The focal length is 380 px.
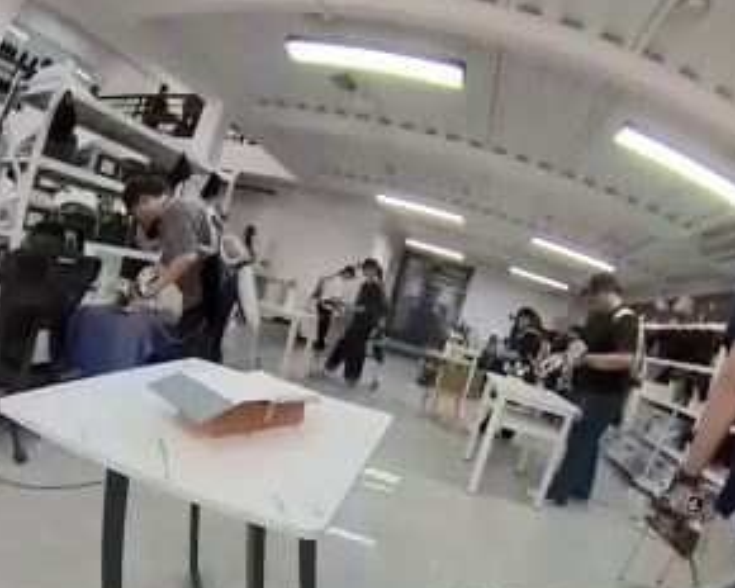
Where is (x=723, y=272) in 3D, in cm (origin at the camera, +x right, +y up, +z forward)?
(380.8, 53.0, 318.1)

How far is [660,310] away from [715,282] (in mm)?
830

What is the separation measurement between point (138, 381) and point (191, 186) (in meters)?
3.333

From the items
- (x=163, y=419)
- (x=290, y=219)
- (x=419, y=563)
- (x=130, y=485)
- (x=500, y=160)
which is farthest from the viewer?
(x=290, y=219)

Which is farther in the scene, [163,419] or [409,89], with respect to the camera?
[409,89]

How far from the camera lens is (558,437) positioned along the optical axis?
217.0cm

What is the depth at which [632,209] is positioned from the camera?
11.506ft

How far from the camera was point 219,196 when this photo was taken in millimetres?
3835

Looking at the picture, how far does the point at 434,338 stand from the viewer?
5.075 meters

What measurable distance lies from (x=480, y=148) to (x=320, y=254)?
2.690m

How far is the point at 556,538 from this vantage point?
176.0cm

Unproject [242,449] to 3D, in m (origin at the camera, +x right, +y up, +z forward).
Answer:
(-0.248, -0.279, 0.693)

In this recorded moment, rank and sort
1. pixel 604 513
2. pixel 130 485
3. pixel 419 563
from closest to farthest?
1. pixel 419 563
2. pixel 130 485
3. pixel 604 513

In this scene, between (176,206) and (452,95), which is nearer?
(176,206)

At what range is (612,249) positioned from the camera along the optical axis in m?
4.571

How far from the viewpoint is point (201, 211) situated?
7.577 ft

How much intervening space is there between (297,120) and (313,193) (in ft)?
4.866

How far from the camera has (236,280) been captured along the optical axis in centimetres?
243.0

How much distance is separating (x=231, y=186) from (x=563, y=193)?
3256 mm

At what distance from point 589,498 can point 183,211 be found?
11.468 ft

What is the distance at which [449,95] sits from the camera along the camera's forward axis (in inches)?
125.52

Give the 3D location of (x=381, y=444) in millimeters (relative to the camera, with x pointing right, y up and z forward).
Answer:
(76, -1181, 2902)

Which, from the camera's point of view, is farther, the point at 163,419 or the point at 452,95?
the point at 452,95
